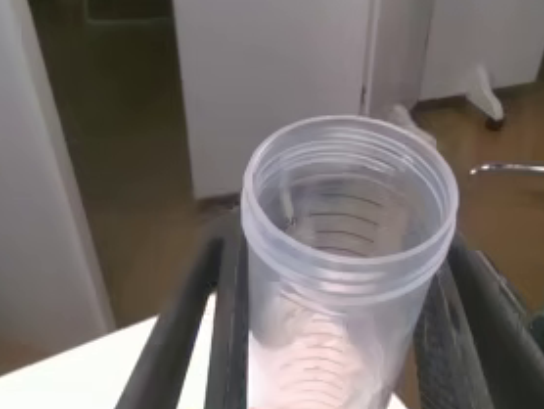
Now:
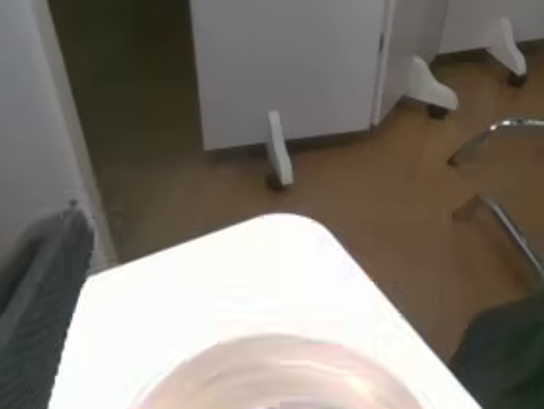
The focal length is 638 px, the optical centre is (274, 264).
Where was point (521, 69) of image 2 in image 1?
[498, 114]
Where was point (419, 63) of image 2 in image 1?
[400, 111]
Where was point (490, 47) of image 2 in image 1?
[468, 94]
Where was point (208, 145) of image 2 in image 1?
[198, 194]
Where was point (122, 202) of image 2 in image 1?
[114, 250]
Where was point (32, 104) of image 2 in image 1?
[29, 162]
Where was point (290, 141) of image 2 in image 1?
hidden
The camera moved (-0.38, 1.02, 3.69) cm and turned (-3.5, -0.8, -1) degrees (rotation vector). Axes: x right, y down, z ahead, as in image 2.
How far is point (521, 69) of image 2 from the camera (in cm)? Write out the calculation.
Match in image 1: (498, 114)
Lens distortion: small
Corrected for the turn = (498, 114) rotated by (3.5, 0.8, 1) degrees = (515, 75)
Shift in x = 515 - 521 = -6 px, too small to triangulate
Depth by eye ≈ 164.2 cm
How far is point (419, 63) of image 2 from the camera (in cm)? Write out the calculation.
Match in image 1: (400, 111)
Lens distortion: small
Corrected for the turn = (400, 111) rotated by (3.5, 0.8, 1) degrees = (415, 71)
Shift in y = 71 - 63 = 8 px, too small to triangulate
Depth by eye ≈ 152.5 cm
